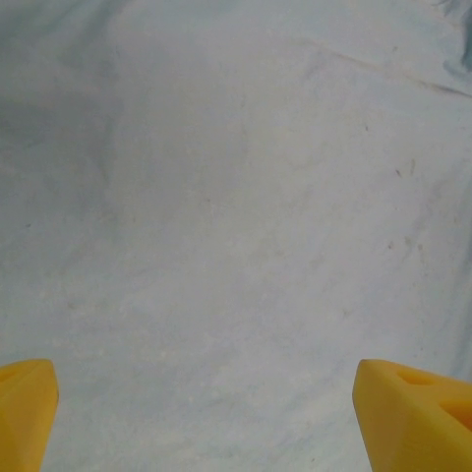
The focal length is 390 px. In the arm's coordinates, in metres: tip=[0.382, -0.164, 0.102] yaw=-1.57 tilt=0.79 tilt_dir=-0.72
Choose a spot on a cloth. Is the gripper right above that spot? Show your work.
Cloth: pixel (205, 204)
Where the gripper would land: (95, 337)
Gap right in the image ≈ 0.055 m
Gap up in the image ≈ 0.063 m
Image right, in the arm's axes = (cos(yaw), sin(yaw)) = (cos(-1.57), sin(-1.57)) = (0.001, -1.000)
Image up, in the arm's axes = (-sin(yaw), cos(yaw)) = (1.000, 0.001)
Move = gap right × image right + gap up × image up = 0.055 × (0.001, -1.000) + 0.063 × (1.000, 0.001) = (0.063, -0.055) m
Goal = tip + move = (0.382, -0.164) + (0.063, -0.055) = (0.445, -0.219) m
Distance to move = √(0.063² + (-0.055)²) = 0.084 m
Lined up (within 0.02 m)? 0.084 ≥ 0.02, so no
